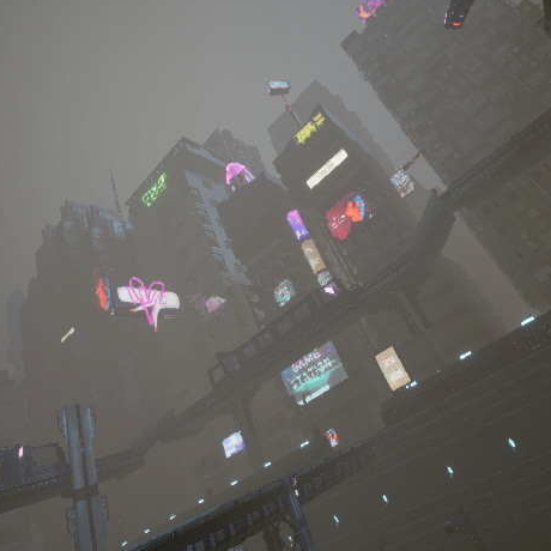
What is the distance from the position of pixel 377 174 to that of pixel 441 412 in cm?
3862

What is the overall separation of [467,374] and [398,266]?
1113 cm

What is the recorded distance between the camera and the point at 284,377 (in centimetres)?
5583

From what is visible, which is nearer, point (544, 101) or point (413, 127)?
point (544, 101)

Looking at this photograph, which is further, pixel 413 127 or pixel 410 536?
pixel 413 127

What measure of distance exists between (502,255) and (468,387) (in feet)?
56.8

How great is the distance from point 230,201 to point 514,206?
45.1m

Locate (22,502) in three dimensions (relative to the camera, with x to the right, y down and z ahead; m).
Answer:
(-23.24, 20.79, 39.80)

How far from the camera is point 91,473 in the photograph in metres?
41.2

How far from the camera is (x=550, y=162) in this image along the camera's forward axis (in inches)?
1437

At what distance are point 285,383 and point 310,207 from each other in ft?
90.7

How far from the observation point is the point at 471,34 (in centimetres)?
4287

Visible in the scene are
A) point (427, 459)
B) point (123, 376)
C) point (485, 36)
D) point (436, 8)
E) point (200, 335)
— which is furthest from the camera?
point (123, 376)

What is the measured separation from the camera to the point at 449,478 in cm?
3121

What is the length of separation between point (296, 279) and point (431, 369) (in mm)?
23179

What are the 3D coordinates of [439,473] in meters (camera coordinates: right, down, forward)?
(13.54, 16.15, 31.78)

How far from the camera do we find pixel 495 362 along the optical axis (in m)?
30.0

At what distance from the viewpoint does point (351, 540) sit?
35795mm

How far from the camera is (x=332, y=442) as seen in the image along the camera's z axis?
4996cm

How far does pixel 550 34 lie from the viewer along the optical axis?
2494 centimetres

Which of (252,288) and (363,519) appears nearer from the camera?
(363,519)

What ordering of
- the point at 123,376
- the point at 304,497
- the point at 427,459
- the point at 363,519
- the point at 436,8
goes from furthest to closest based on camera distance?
the point at 123,376 → the point at 436,8 → the point at 363,519 → the point at 427,459 → the point at 304,497

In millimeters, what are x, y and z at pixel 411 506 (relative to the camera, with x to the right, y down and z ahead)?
(11621, 19319, 33124)
